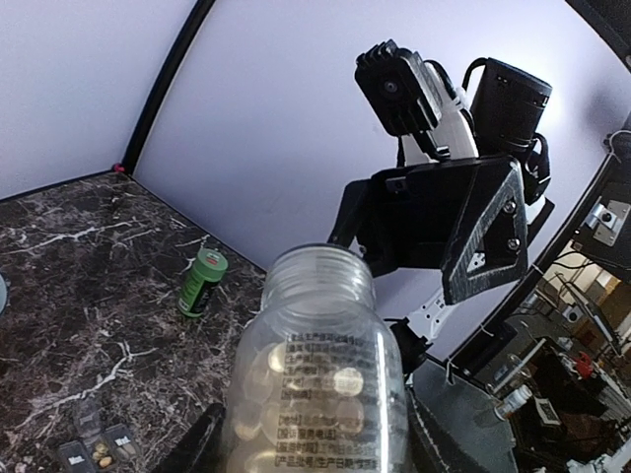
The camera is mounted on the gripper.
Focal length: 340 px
Query: Give me the width of the round lid at (x=211, y=265), please. In centimetres, please.
Result: 4.7 centimetres
Query: When you look at this photo, can you tell me which of the two, the round lid at (x=211, y=265) or the bottle at (x=518, y=398), is positioned farther away from the camera that took it?
Result: the bottle
